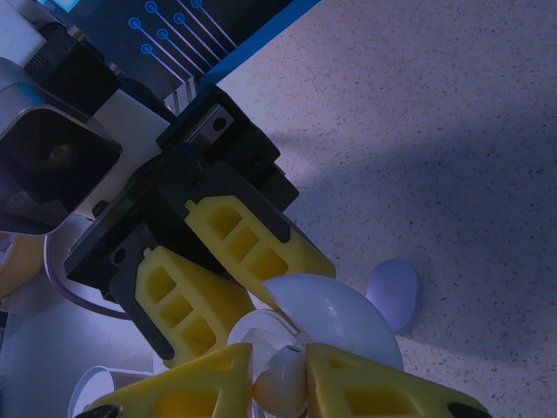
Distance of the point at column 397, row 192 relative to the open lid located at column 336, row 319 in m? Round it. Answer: Looks like 0.30 m.
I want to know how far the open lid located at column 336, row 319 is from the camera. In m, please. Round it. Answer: That's 0.09 m.
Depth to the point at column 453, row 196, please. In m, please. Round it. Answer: The camera is 0.34 m from the point at column 453, row 196.
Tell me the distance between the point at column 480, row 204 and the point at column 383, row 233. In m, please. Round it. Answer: About 0.08 m apart.
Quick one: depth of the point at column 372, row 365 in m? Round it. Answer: Estimated at 0.08 m.
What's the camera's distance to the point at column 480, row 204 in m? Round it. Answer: The camera is 0.32 m from the point at column 480, row 204.
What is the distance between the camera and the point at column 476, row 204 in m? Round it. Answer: Roughly 0.32 m from the viewpoint.
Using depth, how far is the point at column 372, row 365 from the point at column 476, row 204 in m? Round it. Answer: About 0.29 m, straight-line.
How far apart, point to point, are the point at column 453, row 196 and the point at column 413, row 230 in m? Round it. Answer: 0.04 m or so.
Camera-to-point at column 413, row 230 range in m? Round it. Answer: That's 0.35 m.
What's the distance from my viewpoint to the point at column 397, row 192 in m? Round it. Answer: Around 0.37 m.
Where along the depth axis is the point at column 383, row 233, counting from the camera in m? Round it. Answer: Roughly 0.36 m from the viewpoint.
